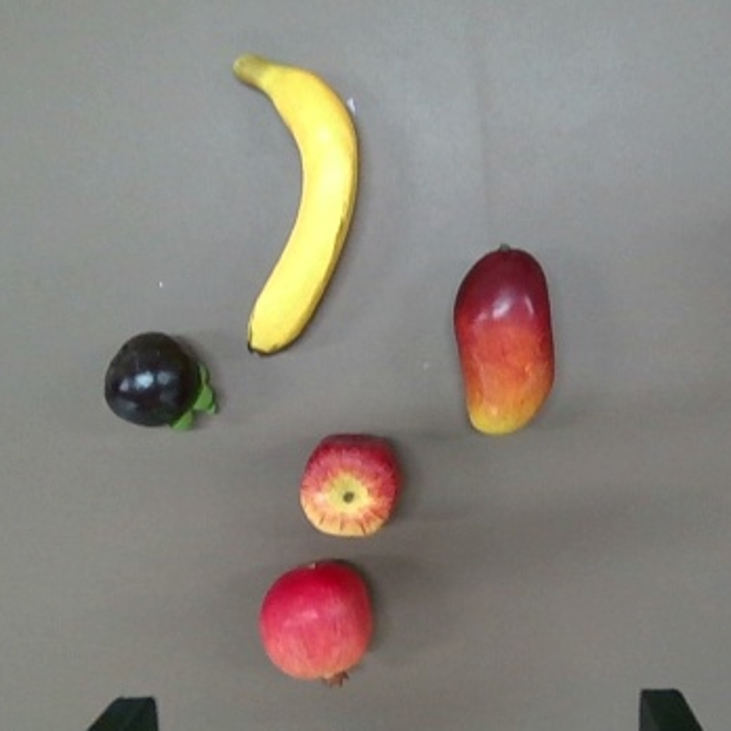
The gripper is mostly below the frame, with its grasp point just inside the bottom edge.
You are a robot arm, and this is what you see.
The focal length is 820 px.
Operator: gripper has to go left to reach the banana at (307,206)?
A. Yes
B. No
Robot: A
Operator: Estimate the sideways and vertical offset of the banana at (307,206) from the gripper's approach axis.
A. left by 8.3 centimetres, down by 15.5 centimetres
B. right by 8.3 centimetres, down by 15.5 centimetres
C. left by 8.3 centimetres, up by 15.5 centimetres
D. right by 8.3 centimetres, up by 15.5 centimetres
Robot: C
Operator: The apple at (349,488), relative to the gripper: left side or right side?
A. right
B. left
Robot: B
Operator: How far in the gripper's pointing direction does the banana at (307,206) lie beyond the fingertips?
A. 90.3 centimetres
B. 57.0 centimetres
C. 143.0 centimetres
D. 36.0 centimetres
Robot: D
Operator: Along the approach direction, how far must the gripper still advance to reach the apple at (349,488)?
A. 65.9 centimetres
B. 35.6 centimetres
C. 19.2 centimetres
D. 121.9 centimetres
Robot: B
